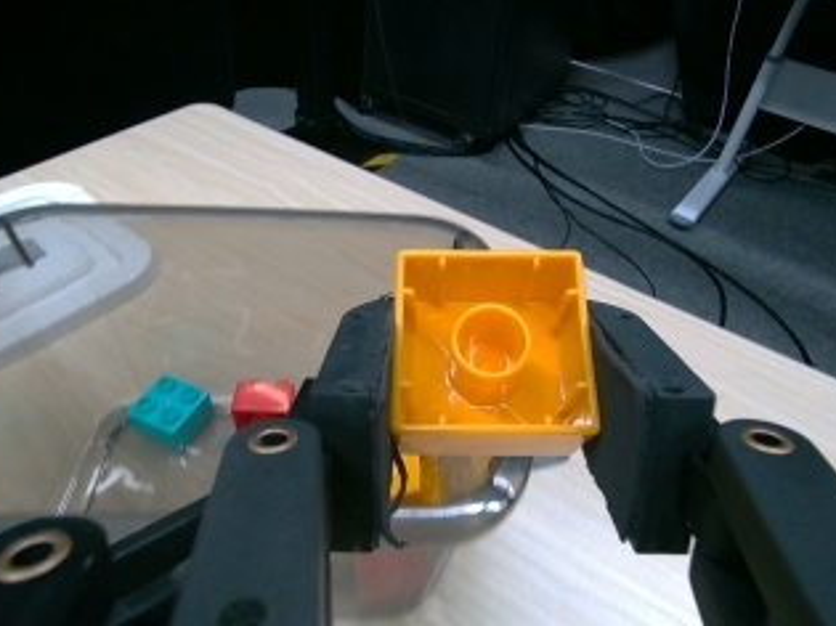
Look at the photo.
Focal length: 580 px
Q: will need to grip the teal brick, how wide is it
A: Approximately 0.038 m.
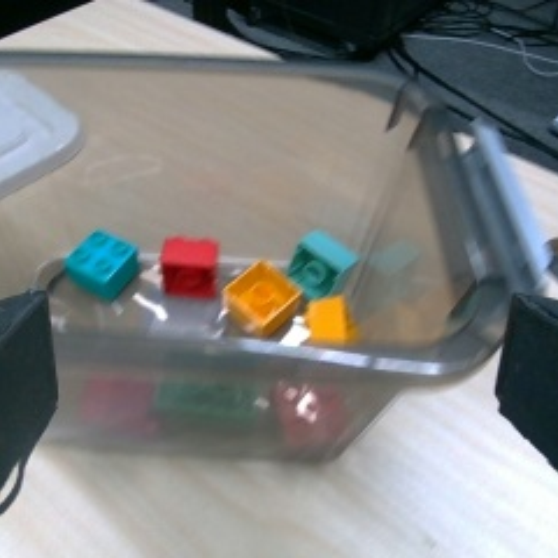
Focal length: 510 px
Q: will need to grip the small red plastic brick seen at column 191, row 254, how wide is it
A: Approximately 0.030 m.
